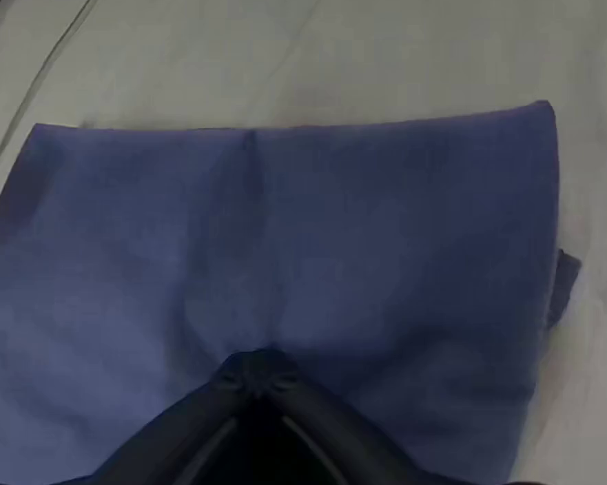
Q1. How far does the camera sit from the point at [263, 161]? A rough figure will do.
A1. About 14 cm

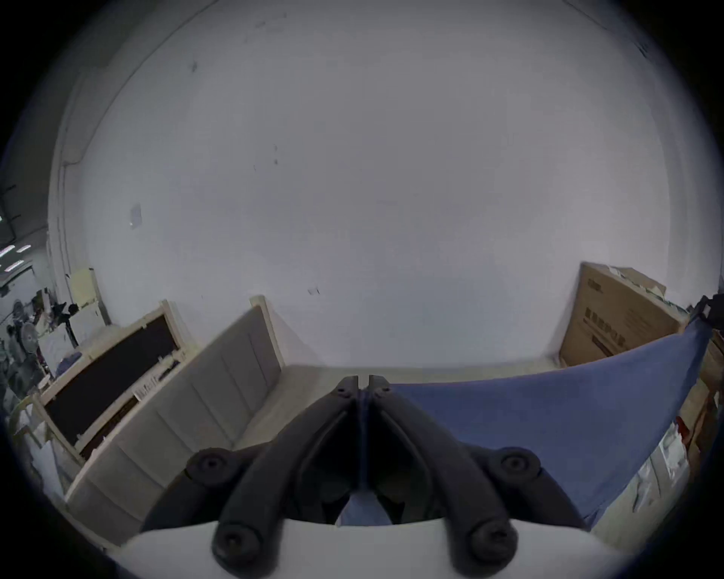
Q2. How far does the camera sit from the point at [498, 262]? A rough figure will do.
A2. About 72 cm

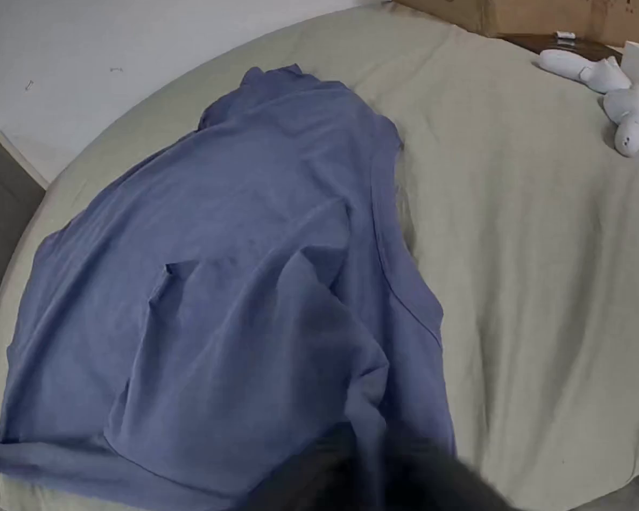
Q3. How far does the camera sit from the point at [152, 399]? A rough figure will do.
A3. About 19 cm

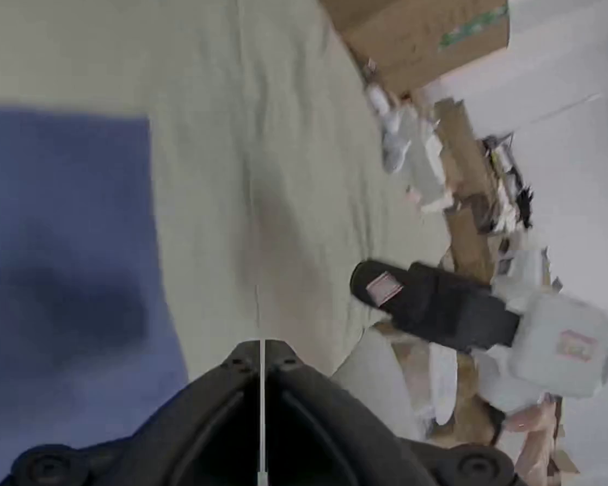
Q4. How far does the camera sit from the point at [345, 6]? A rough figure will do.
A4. About 65 cm

